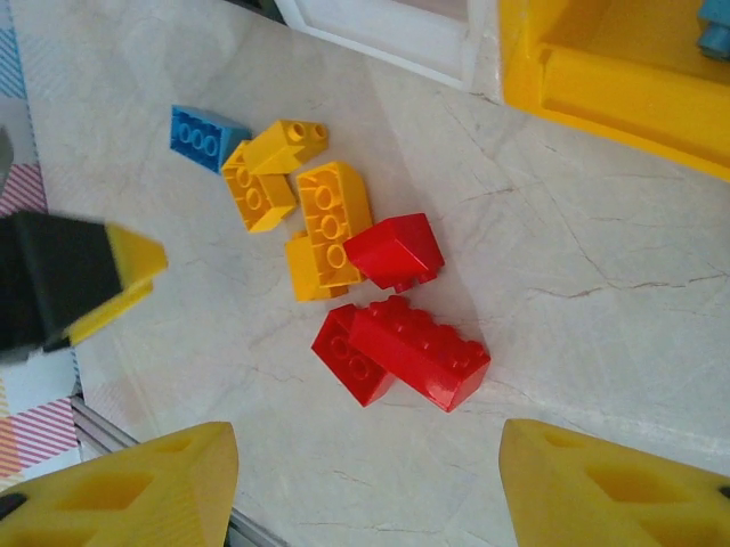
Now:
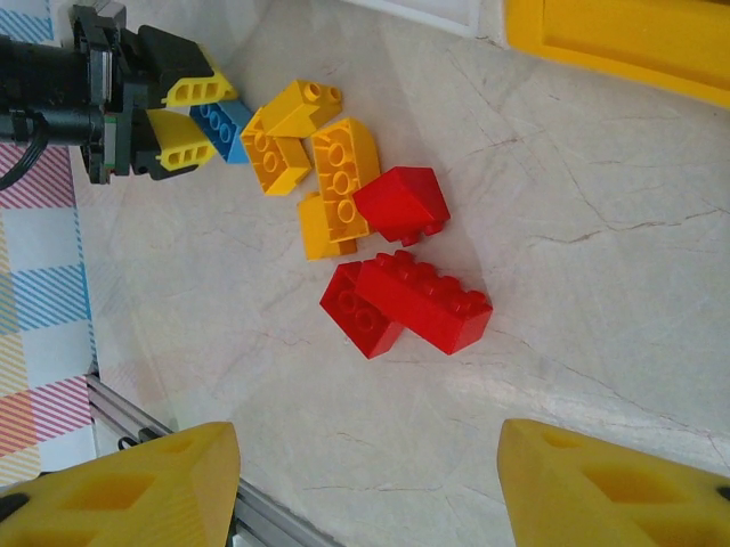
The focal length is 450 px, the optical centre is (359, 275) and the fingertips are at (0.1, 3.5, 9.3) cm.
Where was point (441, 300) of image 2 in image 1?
[437, 356]
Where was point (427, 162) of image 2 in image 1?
[419, 206]
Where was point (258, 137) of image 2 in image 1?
[240, 171]
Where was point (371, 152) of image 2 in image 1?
[360, 195]
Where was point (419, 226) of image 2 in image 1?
[412, 274]
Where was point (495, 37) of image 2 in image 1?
[491, 94]
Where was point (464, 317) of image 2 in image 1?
[462, 375]
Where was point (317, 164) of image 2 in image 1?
[304, 204]
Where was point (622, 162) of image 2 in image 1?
[623, 220]
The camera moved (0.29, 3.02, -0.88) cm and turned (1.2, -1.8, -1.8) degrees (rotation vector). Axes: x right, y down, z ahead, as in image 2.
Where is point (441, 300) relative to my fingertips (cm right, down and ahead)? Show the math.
Same point in image 1: (437, 356)
Lens distortion: small
Without the rotation = (437, 356) rotated by (-1.2, 1.8, 1.8) degrees = (449, 369)
Disparity in y = 369 - 300 = 69 px
Pixels from centre = 369 - 275 = 94 px
Depth = (focal length * move down - pixels from centre * move ahead) / disparity = (450 * 3.02 - 94 * (-0.88)) / 69 = (1359 - (-82.72)) / 69 = 1441.72 / 69 = 20.9 cm
Right of the camera = (x - centre x) * depth / focal length = (441 - 359) * 20.9 / 450 = 3.8 cm
Down from the camera = (y - centre y) * depth / focal length = (300 - 275) * 20.9 / 450 = 1.2 cm
From the fingertips = (right, down, depth) - fingertips = (3.8, 1.2, 20.9) - (0.1, 3.5, 9.3) = (3.7, -2.3, 11.6) cm
Between the fingers? no
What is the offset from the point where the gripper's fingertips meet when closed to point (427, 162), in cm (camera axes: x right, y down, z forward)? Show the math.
Same point in image 1: (419, 206)
Lens distortion: small
Without the rotation = (419, 206) rotated by (-1.2, 1.8, 1.8) degrees = (435, 217)
Disparity in y = 217 - 162 = 55 px
Pixels from centre = 217 - 275 = -58 px
Depth = (focal length * move down - pixels from centre * move ahead) / disparity = (450 * 3.02 - (-58) * (-0.88)) / 55 = (1359 - 51.04) / 55 = 1307.96 / 55 = 23.8 cm
Right of the camera = (x - centre x) * depth / focal length = (427 - 359) * 23.8 / 450 = 3.6 cm
Down from the camera = (y - centre y) * depth / focal length = (162 - 275) * 23.8 / 450 = -6.0 cm
From the fingertips = (right, down, depth) - fingertips = (3.6, -6.0, 23.8) - (0.1, 3.5, 9.3) = (3.5, -9.5, 14.5) cm
Between the fingers? no
